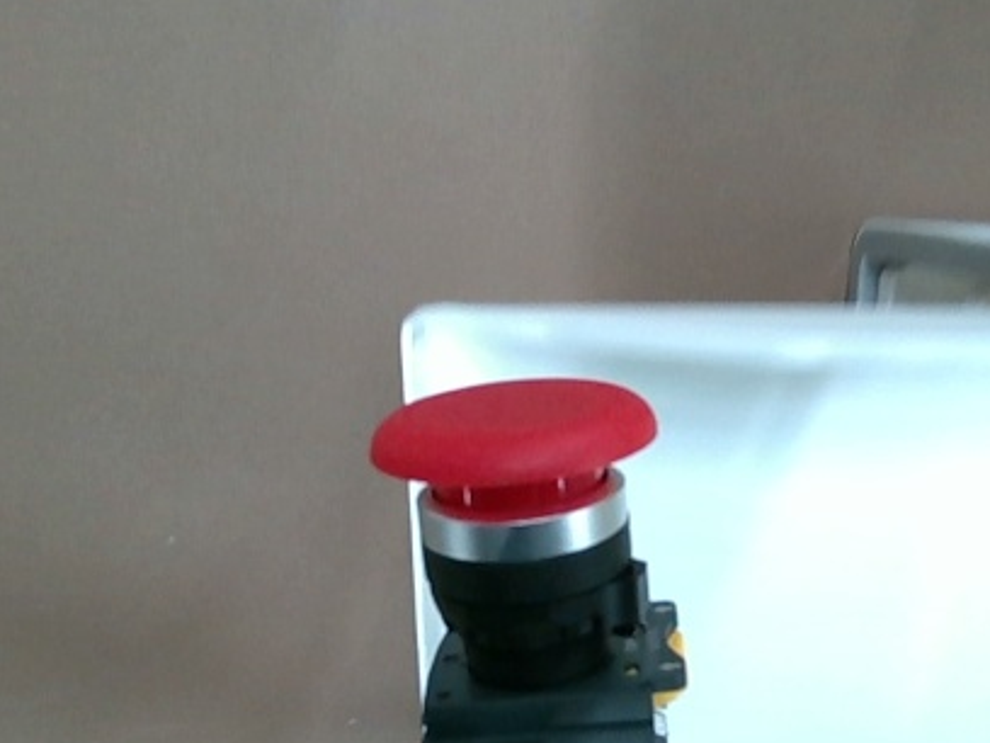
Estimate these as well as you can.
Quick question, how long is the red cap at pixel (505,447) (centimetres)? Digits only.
3.9
